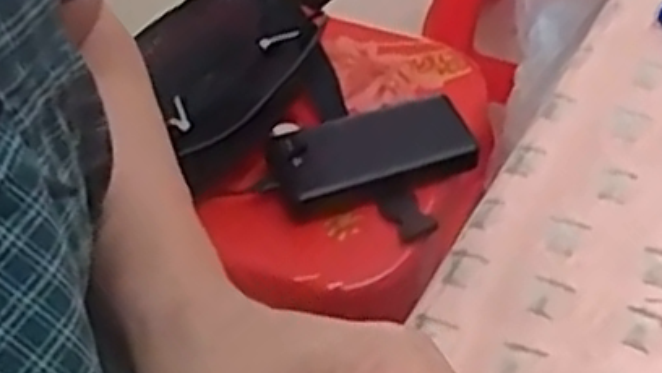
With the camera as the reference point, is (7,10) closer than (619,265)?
Yes

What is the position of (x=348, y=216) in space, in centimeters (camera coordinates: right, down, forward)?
(1.3, 2.3, 76.5)

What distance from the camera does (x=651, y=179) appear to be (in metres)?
0.440

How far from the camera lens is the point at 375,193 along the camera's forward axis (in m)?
0.766

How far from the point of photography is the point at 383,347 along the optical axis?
0.261 meters

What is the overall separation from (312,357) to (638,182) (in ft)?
0.750

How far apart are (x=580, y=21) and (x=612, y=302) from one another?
519 mm

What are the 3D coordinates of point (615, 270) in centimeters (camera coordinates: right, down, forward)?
(11.9, 3.5, 40.8)

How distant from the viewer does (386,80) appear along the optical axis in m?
0.880

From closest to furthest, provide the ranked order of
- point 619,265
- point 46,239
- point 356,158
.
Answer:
point 46,239
point 619,265
point 356,158

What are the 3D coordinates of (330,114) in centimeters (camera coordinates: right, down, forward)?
(0.0, -6.1, 84.6)

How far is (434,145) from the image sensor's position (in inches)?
30.67

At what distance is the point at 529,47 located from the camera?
2.833 ft

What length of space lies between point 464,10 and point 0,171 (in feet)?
4.087

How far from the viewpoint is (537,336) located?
392 millimetres

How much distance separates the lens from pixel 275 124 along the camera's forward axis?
2.783 ft

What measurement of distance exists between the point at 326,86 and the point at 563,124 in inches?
15.88

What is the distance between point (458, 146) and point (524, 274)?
1.200ft

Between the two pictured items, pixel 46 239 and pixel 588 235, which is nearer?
pixel 46 239

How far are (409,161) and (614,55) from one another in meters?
0.285

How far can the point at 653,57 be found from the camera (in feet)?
1.650

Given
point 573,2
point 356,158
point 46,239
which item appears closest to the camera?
point 46,239

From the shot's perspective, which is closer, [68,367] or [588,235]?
[68,367]
